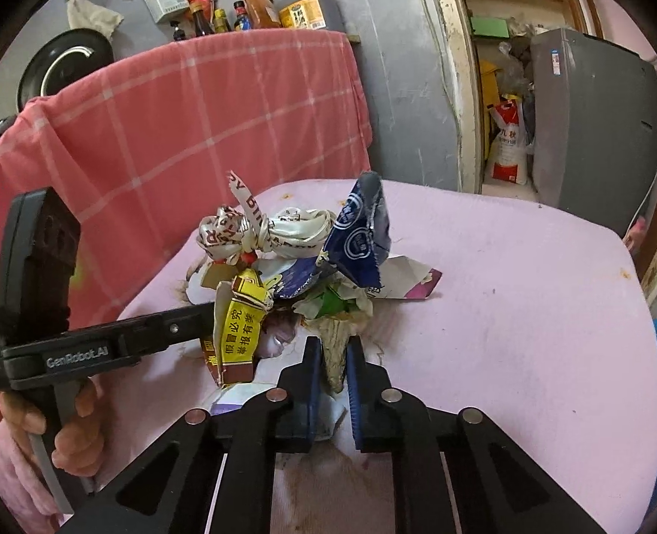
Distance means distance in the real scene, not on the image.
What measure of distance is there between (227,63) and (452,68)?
472 millimetres

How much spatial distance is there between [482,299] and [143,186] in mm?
324

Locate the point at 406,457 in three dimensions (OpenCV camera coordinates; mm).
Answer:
(19, 46, 50)

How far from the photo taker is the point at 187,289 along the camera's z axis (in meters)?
0.205

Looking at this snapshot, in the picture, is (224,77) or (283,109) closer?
(224,77)

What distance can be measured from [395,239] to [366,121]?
45.7 centimetres

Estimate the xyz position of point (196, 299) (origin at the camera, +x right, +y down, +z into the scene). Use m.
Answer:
(-0.107, 0.026, 0.194)

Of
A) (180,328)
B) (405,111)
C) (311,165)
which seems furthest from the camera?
(405,111)

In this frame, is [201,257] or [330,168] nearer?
[201,257]

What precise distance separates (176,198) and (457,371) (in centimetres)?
31.9

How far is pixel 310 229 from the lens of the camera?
17.6 centimetres

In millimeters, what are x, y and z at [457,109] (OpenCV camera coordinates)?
(294, -365, 475)

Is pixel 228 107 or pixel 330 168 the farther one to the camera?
pixel 330 168

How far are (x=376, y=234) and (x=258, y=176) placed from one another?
1.024ft

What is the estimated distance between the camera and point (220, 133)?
0.923ft

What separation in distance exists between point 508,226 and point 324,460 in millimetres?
210

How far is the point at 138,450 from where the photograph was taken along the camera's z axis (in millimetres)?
98

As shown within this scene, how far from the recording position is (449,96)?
46.4cm

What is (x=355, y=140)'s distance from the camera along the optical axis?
1.719 feet

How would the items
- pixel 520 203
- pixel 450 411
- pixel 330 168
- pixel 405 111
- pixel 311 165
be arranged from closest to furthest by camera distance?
1. pixel 450 411
2. pixel 520 203
3. pixel 311 165
4. pixel 330 168
5. pixel 405 111

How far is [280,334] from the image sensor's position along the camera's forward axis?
144 mm

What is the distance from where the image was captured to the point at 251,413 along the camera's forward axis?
0.216 feet

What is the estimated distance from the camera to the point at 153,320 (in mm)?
115
